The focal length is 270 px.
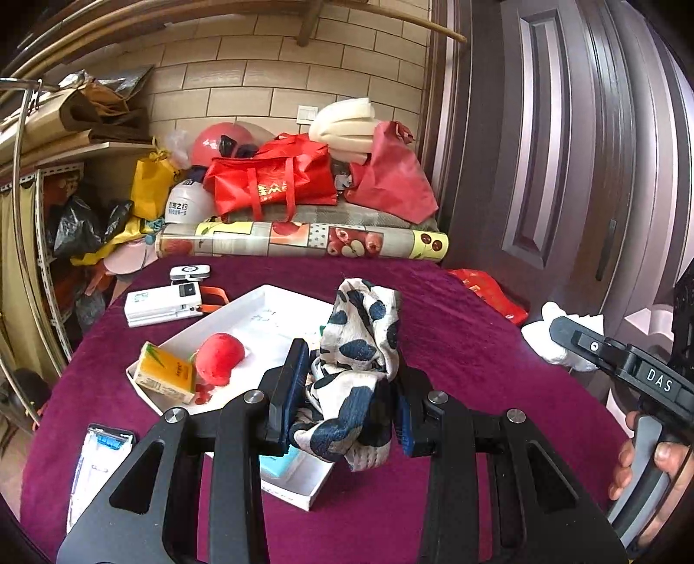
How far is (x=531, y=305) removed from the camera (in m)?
0.727

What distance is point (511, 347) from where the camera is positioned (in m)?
0.441

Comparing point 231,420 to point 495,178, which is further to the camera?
point 495,178

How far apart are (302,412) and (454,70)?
1.192 metres

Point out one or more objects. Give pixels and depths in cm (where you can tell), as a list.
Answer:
- small white gadget (190, 273): 53.4 cm
- dark door (564, 152)
- white packet (98, 469)
- patterned roll (299, 239): 71.6 cm
- yellow-orange pack (165, 373): 23.6 cm
- red pack (490, 293): 85.1 cm

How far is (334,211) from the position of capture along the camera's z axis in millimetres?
834

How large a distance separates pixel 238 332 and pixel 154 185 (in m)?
0.713

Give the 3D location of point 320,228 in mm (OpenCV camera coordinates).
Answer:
(-65, -156, 738)

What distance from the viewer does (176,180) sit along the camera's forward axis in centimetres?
78.5

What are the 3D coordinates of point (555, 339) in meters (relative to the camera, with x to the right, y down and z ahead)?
(0.143, 0.037, 0.135)

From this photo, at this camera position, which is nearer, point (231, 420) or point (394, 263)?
point (231, 420)

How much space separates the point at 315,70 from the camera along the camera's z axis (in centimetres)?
87.3

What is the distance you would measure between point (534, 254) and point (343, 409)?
91.7cm

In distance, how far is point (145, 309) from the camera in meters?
0.359

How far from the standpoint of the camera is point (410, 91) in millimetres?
998

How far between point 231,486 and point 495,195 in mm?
1109

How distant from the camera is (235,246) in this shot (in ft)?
2.223

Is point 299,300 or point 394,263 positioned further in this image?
point 394,263
